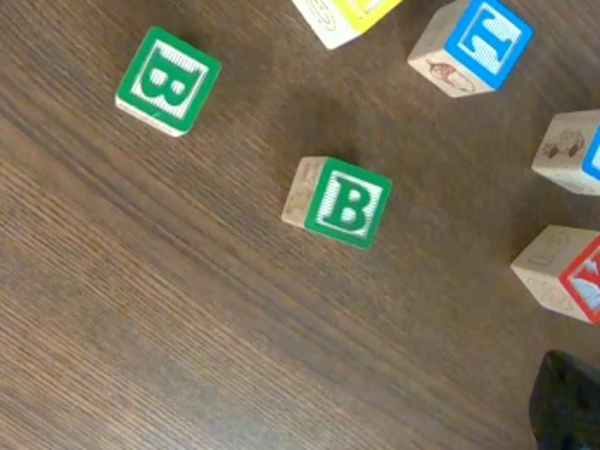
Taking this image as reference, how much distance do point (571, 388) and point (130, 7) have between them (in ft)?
0.668

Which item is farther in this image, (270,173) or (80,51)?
(270,173)

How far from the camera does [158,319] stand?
236 millimetres

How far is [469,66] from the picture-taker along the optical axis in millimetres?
235

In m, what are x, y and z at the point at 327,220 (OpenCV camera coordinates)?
(0.010, -0.002, 0.224)

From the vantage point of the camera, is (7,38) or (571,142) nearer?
(7,38)

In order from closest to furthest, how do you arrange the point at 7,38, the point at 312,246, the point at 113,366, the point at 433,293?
the point at 7,38
the point at 113,366
the point at 312,246
the point at 433,293

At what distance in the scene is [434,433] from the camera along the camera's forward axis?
0.933ft

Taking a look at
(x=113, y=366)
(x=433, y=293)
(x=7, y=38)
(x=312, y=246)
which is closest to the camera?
(x=7, y=38)

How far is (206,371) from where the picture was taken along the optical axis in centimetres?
24.6

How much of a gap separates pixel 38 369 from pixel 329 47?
0.604 feet

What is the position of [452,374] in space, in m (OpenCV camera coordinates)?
(0.071, 0.071, 0.284)

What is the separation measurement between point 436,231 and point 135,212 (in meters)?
0.139

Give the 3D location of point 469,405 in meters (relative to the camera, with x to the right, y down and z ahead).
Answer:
(0.080, 0.087, 0.288)

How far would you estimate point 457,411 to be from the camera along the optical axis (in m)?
0.287

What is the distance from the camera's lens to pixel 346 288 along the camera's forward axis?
26.2 cm

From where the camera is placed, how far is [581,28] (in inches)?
11.25

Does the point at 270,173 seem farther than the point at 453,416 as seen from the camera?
No

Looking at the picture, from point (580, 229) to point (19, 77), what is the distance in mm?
255

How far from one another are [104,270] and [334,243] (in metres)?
0.102

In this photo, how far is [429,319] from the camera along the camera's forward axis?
27.7cm

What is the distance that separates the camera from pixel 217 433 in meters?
0.250

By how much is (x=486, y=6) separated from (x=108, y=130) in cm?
16.2
